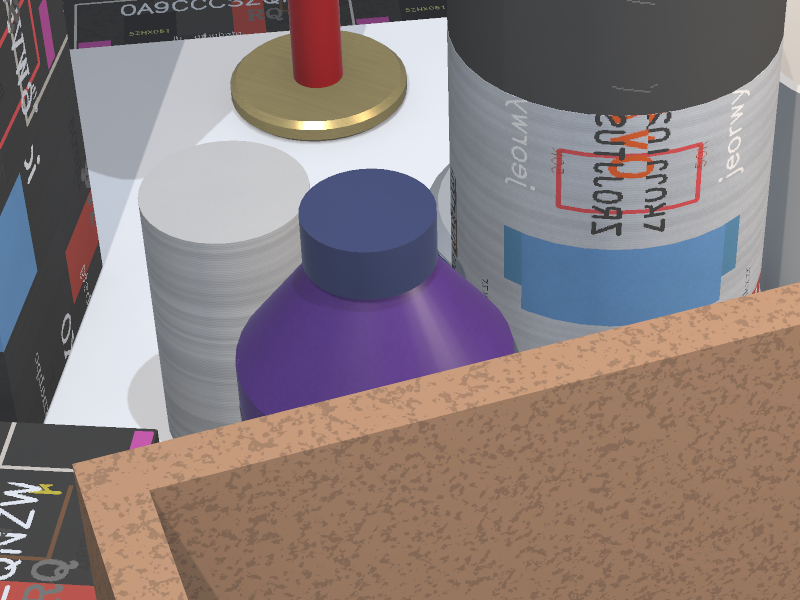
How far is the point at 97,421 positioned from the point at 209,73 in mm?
178

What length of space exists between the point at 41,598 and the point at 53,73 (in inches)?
6.36

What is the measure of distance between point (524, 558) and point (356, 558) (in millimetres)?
40

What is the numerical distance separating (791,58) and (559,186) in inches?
5.99

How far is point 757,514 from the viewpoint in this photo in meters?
0.48

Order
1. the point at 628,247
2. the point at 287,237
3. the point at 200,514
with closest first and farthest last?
the point at 200,514
the point at 628,247
the point at 287,237

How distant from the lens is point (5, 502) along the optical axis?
0.54m

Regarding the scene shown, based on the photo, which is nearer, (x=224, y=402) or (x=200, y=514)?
(x=200, y=514)

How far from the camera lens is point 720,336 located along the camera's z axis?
1.468 feet

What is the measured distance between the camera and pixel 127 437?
55.2cm

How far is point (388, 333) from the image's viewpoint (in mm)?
464

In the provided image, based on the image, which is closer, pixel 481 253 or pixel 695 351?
pixel 695 351

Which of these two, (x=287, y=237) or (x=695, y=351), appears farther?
(x=287, y=237)

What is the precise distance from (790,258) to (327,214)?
0.18 m

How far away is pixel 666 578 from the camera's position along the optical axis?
486mm

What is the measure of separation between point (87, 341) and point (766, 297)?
9.81 inches

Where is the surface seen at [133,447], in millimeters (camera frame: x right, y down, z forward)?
(-68, 38, 549)

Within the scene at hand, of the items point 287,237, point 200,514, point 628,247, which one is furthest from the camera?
point 287,237

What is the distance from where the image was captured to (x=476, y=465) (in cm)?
44.4

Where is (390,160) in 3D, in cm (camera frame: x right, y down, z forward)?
(-0.3, -4.6, 70.4)

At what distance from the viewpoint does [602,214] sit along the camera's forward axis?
1.559ft

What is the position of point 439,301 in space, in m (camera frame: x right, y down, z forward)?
(0.009, 0.000, 0.471)

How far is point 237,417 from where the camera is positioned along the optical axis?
0.58 m
